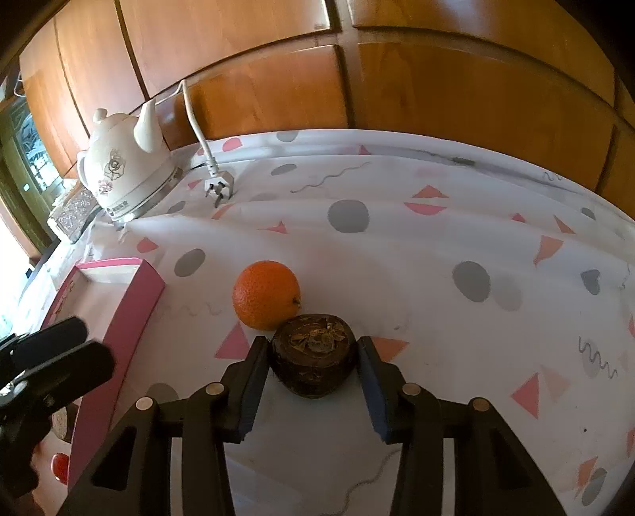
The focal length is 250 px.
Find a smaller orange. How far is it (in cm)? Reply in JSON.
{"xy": [265, 296], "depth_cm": 12.1}
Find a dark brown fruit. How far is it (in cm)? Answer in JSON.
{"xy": [314, 348], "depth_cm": 10.7}
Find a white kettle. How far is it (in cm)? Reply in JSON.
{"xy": [126, 164], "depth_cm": 24.0}
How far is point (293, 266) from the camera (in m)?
0.166
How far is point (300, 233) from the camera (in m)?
0.182
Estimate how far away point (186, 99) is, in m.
0.193
